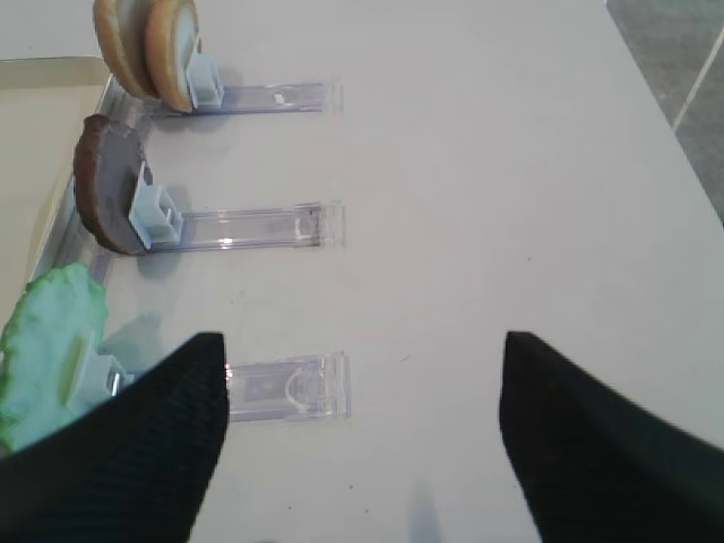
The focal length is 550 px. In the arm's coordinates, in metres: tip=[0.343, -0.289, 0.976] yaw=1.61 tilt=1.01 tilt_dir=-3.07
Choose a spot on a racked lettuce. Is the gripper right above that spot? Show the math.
Racked lettuce: pixel (51, 352)
Where the gripper would land: (378, 538)
Offset right in the picture ≈ -0.156 m
Offset up in the picture ≈ 0.070 m
Picture right, in the arm's axes = (cos(yaw), sin(yaw)) = (cos(1.61), sin(1.61)) = (-0.039, 0.999)
Picture up, in the arm's axes = (-sin(yaw), cos(yaw)) = (-0.999, -0.039)
Move = offset right × picture right + offset up × picture up = -0.156 × (-0.039, 0.999) + 0.070 × (-0.999, -0.039) = (-0.064, -0.159) m
New position = tip + move = (0.343, -0.289) + (-0.064, -0.159) = (0.279, -0.448) m
Distance to move = √((-0.064)² + (-0.159)²) = 0.171 m
Lined up (within 0.02 m)? 0.171 ≥ 0.02, so no
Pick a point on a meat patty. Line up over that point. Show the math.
Meat patty: pixel (108, 187)
Where the gripper would land: (378, 538)
Offset right in the picture ≈ -0.161 m
Offset up in the picture ≈ 0.182 m
Picture right, in the arm's axes = (cos(yaw), sin(yaw)) = (cos(1.61), sin(1.61)) = (-0.039, 0.999)
Picture up, in the arm's axes = (-sin(yaw), cos(yaw)) = (-0.999, -0.039)
Move = offset right × picture right + offset up × picture up = -0.161 × (-0.039, 0.999) + 0.182 × (-0.999, -0.039) = (-0.176, -0.168) m
New position = tip + move = (0.343, -0.289) + (-0.176, -0.168) = (0.167, -0.457) m
Distance to move = √((-0.176)² + (-0.168)²) = 0.243 m
Lined up before the move (within 0.02 m)? 0.243 ≥ 0.02, so no
